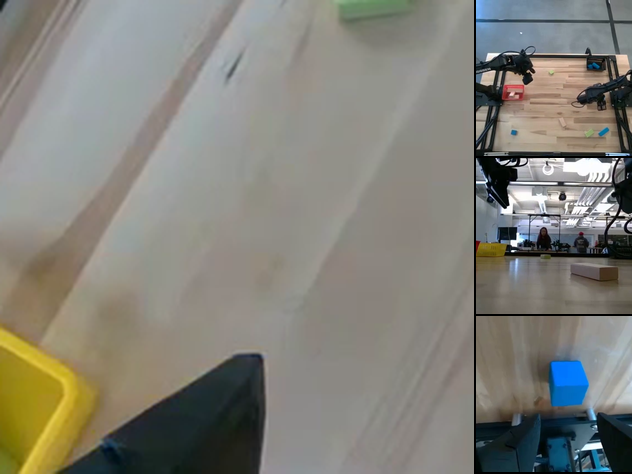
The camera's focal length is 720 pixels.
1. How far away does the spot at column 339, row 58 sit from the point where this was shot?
311 mm.
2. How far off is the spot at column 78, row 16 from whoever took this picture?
341 mm.
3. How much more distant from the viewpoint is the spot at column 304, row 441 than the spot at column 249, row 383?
192 mm.
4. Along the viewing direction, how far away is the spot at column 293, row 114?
311 mm.
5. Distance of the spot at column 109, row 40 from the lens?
336 mm.
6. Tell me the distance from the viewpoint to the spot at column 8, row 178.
335 mm.
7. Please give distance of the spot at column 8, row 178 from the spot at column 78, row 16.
79 mm.
